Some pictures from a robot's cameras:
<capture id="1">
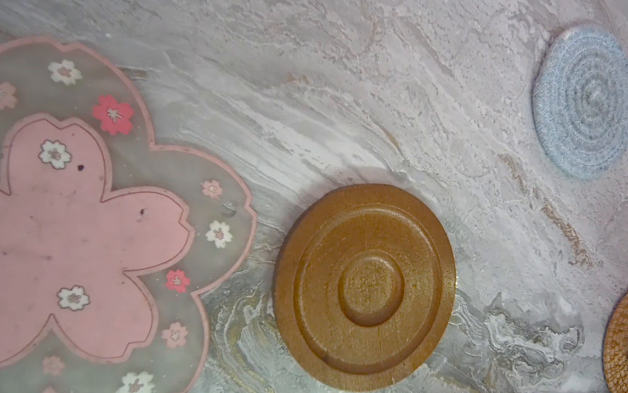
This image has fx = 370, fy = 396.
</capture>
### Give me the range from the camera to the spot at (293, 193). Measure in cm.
Around 20.4 cm.

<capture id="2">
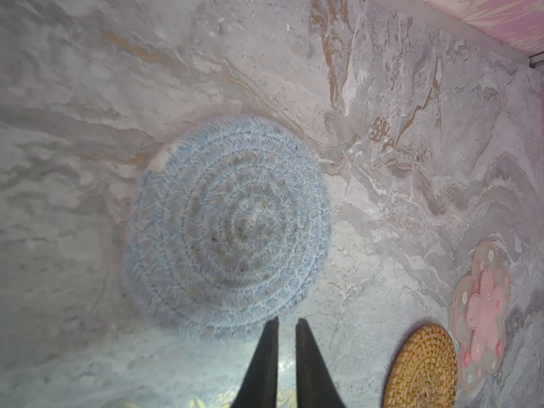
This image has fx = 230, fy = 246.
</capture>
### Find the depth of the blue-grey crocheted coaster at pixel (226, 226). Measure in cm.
11.1 cm.

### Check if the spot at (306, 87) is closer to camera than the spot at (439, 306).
Yes.

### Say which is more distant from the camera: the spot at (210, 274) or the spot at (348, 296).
The spot at (348, 296) is the farther one.

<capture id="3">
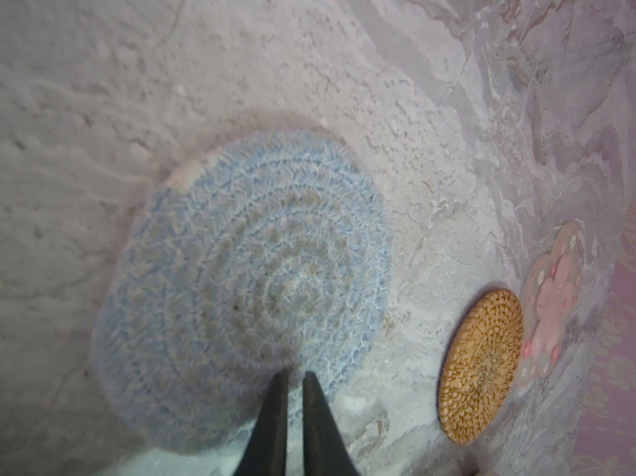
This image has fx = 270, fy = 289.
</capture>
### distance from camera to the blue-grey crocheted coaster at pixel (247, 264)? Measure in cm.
Depth: 8.3 cm.

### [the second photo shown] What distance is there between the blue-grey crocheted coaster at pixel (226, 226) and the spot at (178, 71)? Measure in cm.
The distance is about 7.0 cm.

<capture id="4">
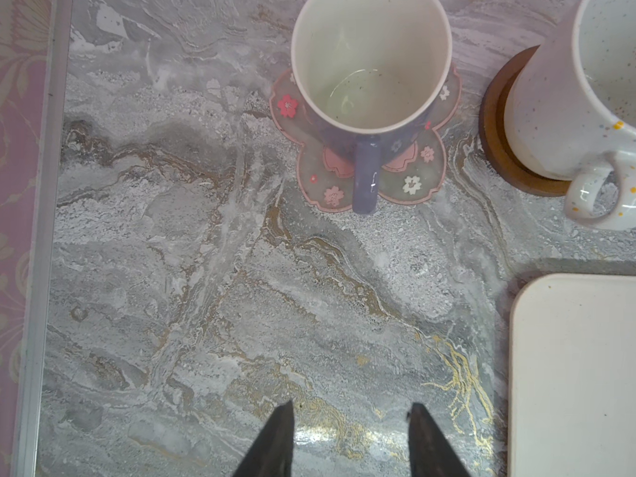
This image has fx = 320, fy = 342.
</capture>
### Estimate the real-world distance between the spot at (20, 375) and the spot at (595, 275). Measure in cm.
~51.9 cm

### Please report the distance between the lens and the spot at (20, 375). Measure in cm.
34.0 cm or so.

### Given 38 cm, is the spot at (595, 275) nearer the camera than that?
Yes.

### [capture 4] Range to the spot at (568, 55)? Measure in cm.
Its depth is about 14.1 cm.

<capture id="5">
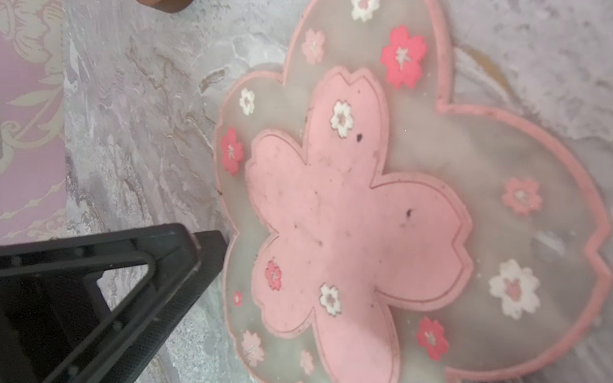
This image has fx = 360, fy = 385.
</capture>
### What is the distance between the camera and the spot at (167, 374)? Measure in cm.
Maybe 23.9 cm.

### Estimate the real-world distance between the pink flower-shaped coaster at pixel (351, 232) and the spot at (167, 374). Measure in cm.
roughly 18.3 cm

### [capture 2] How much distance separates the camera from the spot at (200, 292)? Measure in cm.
Roughly 10.6 cm.

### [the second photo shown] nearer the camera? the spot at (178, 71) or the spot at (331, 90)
Should be the spot at (178, 71).

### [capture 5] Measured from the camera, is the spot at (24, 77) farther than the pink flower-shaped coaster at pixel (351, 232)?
Yes.

